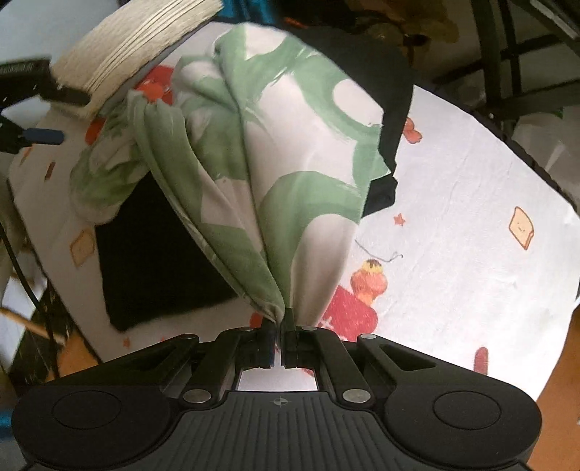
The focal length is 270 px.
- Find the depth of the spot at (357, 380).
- 61 millimetres or so.
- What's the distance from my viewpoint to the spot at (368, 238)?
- Somewhere near 247 millimetres.
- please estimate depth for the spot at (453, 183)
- I'd estimate 250 millimetres.
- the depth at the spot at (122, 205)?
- 271 millimetres or so.
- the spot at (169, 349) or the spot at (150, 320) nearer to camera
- the spot at (169, 349)
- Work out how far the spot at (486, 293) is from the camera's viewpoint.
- 217 millimetres.
